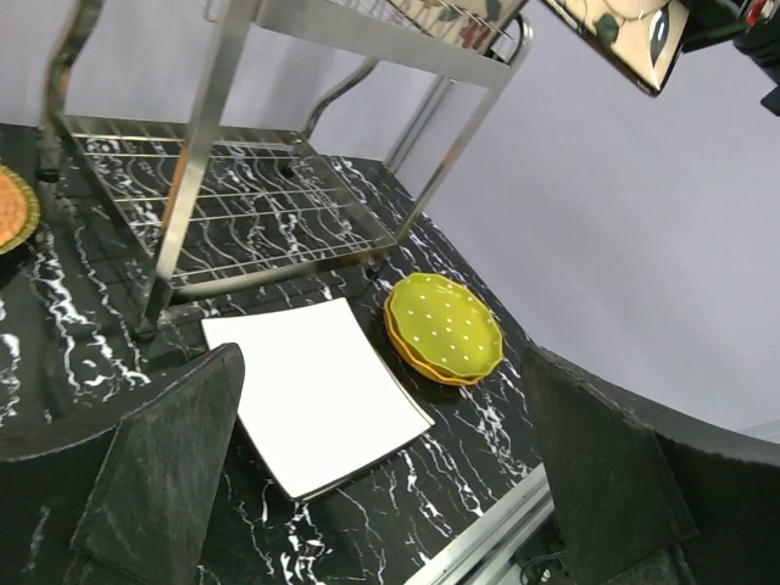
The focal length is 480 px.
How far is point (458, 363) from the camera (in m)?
0.70
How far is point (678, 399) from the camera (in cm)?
77.8
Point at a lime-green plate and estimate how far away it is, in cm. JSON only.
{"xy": [445, 323], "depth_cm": 74.3}
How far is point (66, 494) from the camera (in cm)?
6.7
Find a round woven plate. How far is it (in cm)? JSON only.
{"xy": [20, 210], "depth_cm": 48.6}
